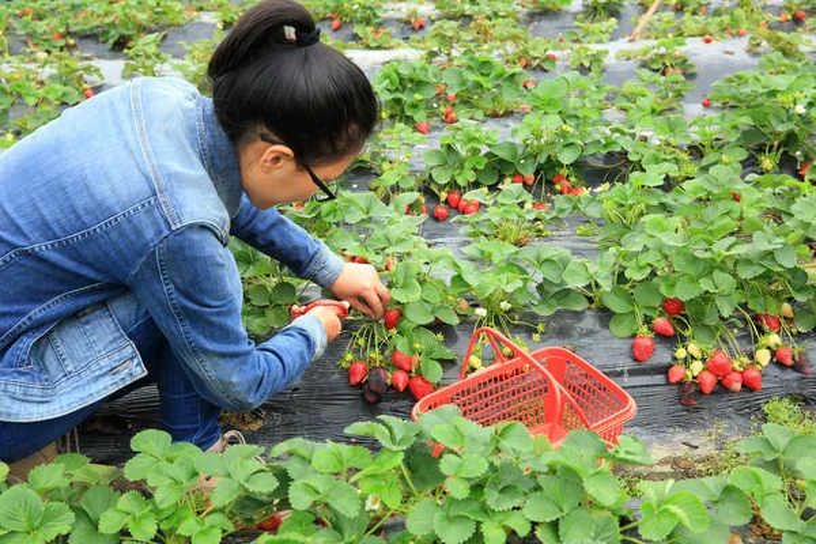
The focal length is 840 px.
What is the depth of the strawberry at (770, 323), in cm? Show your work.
Endpoints: (756, 318), (781, 325)
True size: about 9.0 cm
Size in pixels = sqrt((781 - 756)^2 + (325 - 318)^2) = 26 px
Depth = focal length * true size / size in pixels = 840 * 9.0 / 26 = 290.8 cm
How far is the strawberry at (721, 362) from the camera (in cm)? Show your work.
Endpoints: (710, 355), (731, 372)
True size: about 8.8 cm
Size in pixels = sqrt((731 - 710)^2 + (372 - 355)^2) = 27 px
Depth = focal length * true size / size in pixels = 840 * 8.8 / 27 = 273.8 cm
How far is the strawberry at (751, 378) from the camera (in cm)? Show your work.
Endpoints: (751, 366), (751, 390)
True size: about 8.1 cm
Size in pixels = 390 - 366 = 24 px
Depth = focal length * true size / size in pixels = 840 * 8.1 / 24 = 283.5 cm
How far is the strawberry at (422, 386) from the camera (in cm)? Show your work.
Endpoints: (413, 375), (425, 396)
True size: about 7.8 cm
Size in pixels = sqrt((425 - 413)^2 + (396 - 375)^2) = 24 px
Depth = focal length * true size / size in pixels = 840 * 7.8 / 24 = 273.0 cm
